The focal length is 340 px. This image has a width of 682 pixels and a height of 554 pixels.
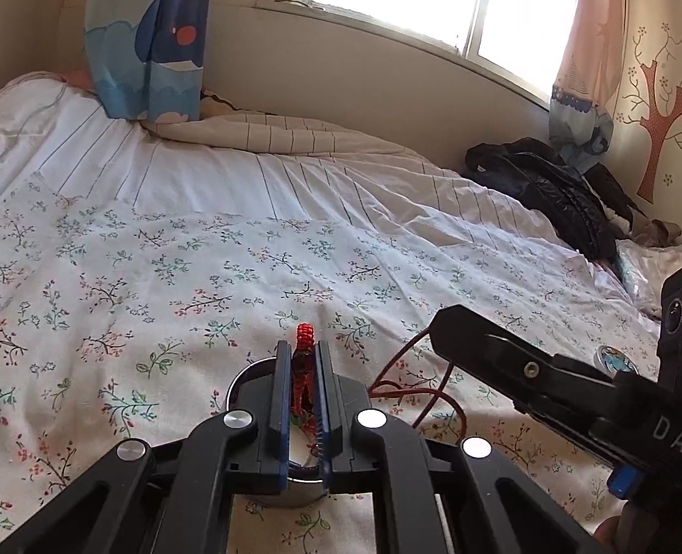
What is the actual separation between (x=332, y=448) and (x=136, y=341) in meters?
0.23

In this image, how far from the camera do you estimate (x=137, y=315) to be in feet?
0.89

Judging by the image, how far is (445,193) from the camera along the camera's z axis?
0.79m

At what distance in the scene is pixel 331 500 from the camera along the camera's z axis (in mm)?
205

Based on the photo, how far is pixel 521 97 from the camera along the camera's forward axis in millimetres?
1084

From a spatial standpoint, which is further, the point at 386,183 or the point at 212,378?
the point at 386,183

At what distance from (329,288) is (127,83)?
0.71m

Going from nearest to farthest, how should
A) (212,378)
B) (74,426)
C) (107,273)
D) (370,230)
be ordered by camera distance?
(74,426)
(212,378)
(107,273)
(370,230)

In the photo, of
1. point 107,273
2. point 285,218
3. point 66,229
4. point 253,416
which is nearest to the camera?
point 253,416

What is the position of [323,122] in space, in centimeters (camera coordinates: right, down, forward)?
(-4.0, -44.4, 92.2)

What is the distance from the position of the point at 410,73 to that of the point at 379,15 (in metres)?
0.29

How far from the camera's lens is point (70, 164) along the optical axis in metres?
0.44

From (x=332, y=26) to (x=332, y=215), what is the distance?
0.68 metres

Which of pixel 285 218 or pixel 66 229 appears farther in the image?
pixel 285 218

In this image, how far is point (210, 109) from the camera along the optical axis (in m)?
0.82

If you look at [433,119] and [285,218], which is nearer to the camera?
[285,218]

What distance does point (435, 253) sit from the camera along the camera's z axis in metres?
0.56

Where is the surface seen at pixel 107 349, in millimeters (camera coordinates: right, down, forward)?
(-179, 59, 219)

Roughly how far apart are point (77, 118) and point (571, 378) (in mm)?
794

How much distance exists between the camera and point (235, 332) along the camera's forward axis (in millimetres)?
282

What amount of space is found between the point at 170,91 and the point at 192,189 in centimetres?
35.1

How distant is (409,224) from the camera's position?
2.189 feet

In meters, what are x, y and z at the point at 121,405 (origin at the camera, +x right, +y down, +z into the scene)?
(-0.144, 0.089, 0.186)
